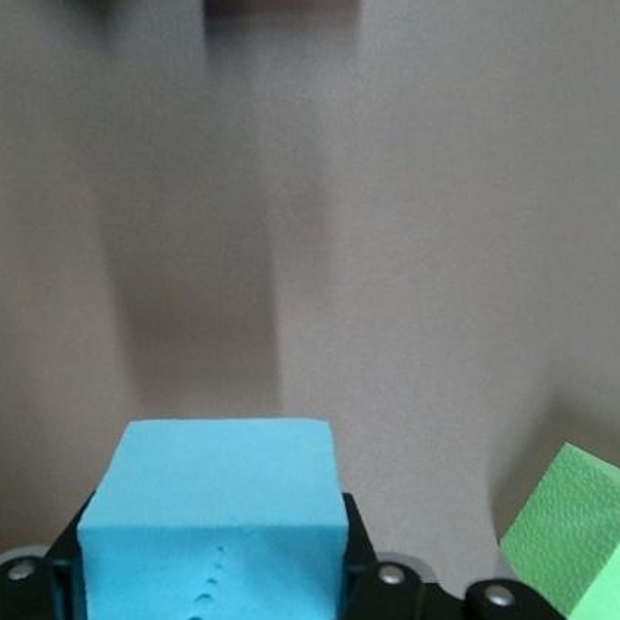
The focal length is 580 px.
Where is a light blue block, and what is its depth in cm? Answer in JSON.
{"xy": [213, 526], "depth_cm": 11.9}
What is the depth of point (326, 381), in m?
0.266
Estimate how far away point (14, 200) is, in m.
0.257
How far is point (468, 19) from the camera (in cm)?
23.9
